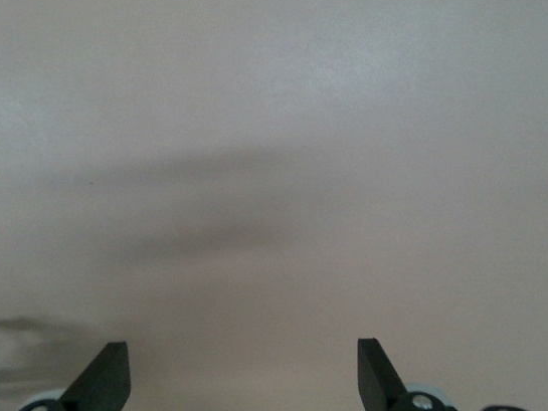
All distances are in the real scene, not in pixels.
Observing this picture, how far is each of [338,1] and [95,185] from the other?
397mm

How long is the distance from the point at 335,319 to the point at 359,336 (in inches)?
1.80

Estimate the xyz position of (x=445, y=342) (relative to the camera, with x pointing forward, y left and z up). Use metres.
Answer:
(0.574, -0.254, -0.202)

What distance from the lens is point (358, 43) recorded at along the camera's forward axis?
477 millimetres

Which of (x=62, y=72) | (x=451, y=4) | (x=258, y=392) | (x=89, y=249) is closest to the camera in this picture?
(x=451, y=4)

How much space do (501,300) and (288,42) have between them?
1.521ft

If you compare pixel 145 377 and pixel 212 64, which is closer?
pixel 212 64

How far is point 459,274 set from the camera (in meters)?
0.55

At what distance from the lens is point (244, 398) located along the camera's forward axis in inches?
24.00

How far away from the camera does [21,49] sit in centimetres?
49.1

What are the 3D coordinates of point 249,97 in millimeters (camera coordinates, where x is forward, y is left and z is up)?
(497, 31, 138)

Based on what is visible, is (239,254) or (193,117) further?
(239,254)

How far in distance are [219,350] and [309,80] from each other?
0.41 metres

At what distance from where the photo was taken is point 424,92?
489mm

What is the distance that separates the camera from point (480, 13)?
464 millimetres

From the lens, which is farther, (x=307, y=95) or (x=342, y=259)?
(x=342, y=259)

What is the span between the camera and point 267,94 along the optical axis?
49.5 centimetres

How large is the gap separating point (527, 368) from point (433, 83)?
44.5cm

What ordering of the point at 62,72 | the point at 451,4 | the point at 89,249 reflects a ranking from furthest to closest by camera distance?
the point at 89,249 > the point at 62,72 > the point at 451,4

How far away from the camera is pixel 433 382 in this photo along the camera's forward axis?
1.941 feet

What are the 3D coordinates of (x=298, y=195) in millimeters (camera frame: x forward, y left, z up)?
(527, -32, 14)

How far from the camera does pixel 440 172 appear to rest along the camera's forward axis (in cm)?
51.3

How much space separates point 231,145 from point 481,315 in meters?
0.43
